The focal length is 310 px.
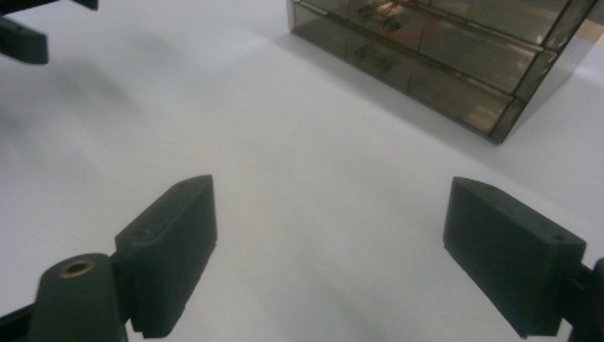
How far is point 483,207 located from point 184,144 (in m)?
0.206

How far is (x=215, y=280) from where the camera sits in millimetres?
168

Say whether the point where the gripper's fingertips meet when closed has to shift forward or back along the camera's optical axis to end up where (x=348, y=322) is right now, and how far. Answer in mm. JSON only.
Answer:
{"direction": "forward", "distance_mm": 40}

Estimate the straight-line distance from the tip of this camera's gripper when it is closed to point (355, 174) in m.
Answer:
0.101

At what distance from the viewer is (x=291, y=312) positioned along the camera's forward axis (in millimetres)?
156

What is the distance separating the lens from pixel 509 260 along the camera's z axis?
7.3cm

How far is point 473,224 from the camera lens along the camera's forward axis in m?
0.084

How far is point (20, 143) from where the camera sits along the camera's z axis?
239 millimetres

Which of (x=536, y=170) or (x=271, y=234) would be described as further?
(x=536, y=170)

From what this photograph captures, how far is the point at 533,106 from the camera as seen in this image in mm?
213

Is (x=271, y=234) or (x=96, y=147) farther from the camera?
(x=96, y=147)

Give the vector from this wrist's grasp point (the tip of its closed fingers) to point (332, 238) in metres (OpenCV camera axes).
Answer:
(0.010, 0.031, 0.068)

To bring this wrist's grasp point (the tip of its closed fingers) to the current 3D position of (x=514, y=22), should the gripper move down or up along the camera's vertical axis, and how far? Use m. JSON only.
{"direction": "up", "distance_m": 0.092}

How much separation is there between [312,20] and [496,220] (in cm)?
27.5

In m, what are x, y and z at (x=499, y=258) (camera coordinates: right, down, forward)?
(0.049, 0.021, 0.076)

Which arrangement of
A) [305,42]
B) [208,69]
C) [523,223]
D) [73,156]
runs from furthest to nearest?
[305,42] > [208,69] > [73,156] > [523,223]

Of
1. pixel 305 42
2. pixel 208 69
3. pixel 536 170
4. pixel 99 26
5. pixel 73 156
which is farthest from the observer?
pixel 99 26

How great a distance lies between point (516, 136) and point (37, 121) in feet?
1.239

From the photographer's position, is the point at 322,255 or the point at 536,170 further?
the point at 536,170

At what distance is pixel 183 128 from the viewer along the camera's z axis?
243mm

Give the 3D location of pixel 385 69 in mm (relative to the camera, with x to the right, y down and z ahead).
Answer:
(72, -87, 261)

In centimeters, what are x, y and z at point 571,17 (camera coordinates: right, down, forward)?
(13.3, -7.5, 15.1)

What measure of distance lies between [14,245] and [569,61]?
1.213 feet

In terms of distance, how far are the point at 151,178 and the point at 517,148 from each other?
257 millimetres

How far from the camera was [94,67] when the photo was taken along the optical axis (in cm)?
30.2

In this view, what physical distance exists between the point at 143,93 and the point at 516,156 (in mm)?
302

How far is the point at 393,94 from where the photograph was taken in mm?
261
